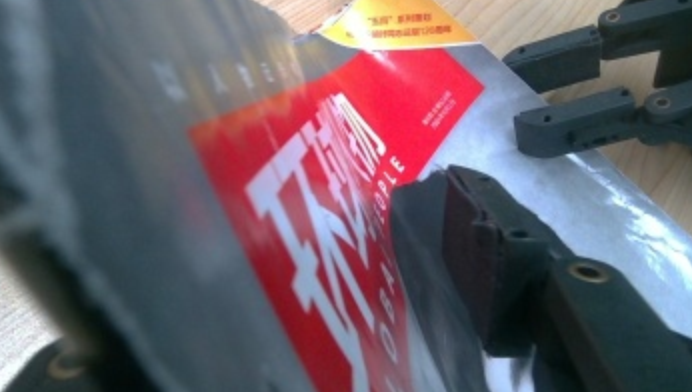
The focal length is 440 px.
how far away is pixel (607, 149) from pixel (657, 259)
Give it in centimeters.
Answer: 5.8 cm
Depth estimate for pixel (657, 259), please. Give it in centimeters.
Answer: 18.5 cm
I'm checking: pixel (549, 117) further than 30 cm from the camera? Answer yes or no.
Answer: No
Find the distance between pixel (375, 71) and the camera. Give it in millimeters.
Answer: 175 mm
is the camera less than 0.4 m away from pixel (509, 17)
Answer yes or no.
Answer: Yes
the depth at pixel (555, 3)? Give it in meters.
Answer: 0.255 m
